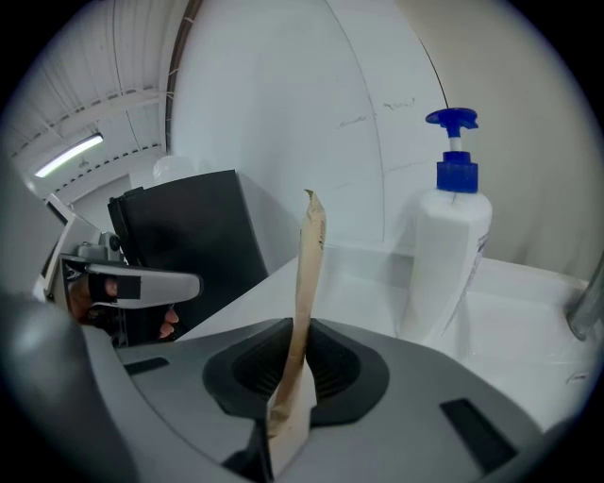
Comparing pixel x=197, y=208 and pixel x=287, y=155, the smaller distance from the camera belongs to pixel x=287, y=155.
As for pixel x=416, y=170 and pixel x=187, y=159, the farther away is pixel x=187, y=159.
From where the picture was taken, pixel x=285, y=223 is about 359mm away.
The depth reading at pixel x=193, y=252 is 366mm.
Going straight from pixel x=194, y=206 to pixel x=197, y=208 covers 12mm.
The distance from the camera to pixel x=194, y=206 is 348mm.
